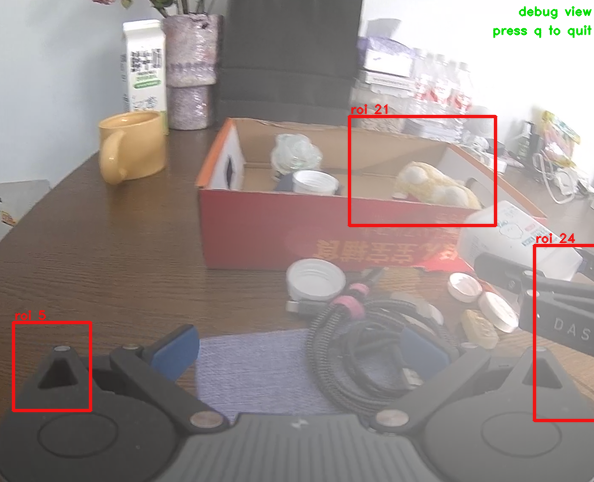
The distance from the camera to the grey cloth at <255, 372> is 17 cm.
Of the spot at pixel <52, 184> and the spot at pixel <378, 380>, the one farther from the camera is the spot at pixel <52, 184>.
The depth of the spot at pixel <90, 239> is 27 cm.
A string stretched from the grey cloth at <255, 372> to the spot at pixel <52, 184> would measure 93 cm.
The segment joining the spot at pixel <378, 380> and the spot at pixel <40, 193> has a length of 104 cm.
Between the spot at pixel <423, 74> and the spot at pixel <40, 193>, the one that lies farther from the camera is the spot at pixel <40, 193>.
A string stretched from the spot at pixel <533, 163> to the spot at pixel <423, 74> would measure 40 cm.
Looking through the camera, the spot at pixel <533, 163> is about 67 cm away.
